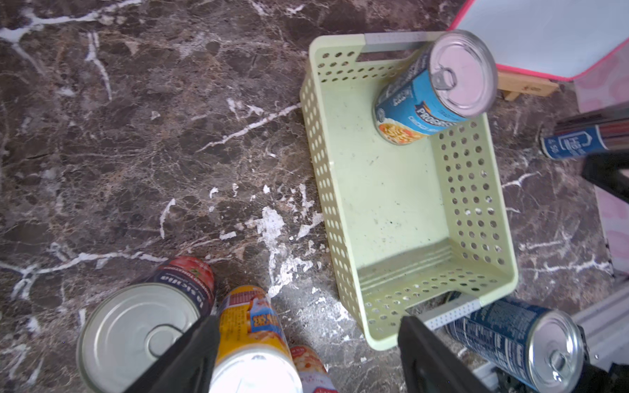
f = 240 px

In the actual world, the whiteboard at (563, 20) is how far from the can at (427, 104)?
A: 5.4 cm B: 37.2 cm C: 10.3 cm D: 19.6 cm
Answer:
D
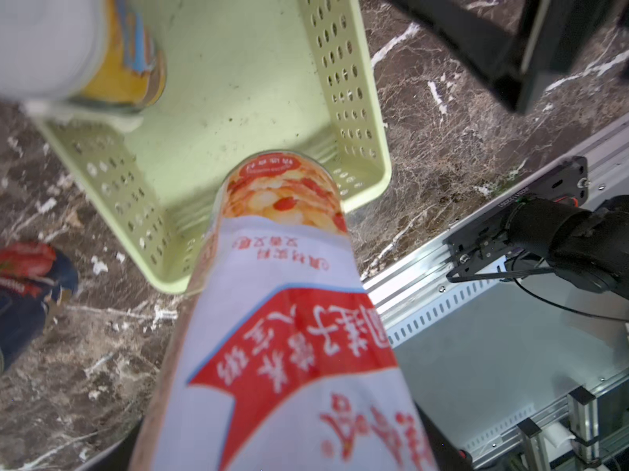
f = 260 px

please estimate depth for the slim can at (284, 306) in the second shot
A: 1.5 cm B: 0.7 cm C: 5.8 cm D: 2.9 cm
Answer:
C
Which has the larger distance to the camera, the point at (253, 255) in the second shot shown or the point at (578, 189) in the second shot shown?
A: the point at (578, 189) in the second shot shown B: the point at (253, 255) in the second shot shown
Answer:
A
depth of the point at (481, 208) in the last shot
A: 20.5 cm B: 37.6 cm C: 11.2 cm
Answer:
B
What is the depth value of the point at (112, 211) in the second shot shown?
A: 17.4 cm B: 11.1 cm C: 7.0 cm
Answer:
A
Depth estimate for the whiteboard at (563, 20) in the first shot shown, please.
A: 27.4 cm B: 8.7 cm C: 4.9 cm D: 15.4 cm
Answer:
A
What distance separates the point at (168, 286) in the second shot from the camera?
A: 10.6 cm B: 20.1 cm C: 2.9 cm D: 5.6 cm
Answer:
B
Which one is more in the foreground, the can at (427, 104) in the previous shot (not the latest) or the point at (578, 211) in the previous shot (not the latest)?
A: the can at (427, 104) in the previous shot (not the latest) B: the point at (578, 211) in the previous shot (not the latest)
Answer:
A
